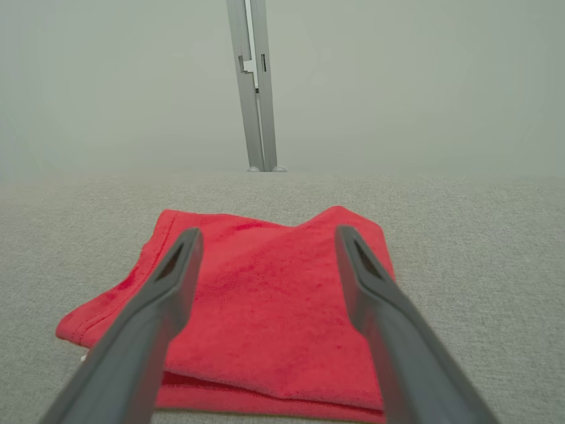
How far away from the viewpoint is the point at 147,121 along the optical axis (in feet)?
2.740

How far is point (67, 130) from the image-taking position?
2.917 ft

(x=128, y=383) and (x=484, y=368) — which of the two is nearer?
(x=128, y=383)

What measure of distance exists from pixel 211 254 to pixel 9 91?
991 mm

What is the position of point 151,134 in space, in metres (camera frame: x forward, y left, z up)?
(0.852, 0.347, 0.207)

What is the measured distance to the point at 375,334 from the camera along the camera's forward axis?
78 mm

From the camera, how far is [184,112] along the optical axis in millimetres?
808

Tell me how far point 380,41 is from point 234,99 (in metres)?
0.334

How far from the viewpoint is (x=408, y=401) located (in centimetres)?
6.0

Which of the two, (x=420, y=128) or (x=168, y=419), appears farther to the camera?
(x=420, y=128)

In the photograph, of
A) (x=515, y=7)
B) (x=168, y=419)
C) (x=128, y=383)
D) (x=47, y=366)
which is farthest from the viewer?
(x=515, y=7)

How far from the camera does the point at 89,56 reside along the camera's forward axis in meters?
0.769

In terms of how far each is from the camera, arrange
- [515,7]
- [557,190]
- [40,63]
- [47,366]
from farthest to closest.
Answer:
[40,63]
[515,7]
[557,190]
[47,366]

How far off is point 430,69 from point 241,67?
1.291ft

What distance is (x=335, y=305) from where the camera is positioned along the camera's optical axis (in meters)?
0.224

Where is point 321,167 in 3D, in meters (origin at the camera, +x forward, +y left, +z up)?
(0.826, -0.095, 0.110)

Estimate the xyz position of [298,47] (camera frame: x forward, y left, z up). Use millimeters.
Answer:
(693, -34, 346)

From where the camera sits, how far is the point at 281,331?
0.690 ft

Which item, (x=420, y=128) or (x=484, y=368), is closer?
(x=484, y=368)

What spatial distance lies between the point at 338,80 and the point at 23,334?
2.254ft

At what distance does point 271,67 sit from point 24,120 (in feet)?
2.451

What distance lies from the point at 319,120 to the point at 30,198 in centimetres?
58.8

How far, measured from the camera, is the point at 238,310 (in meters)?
0.217
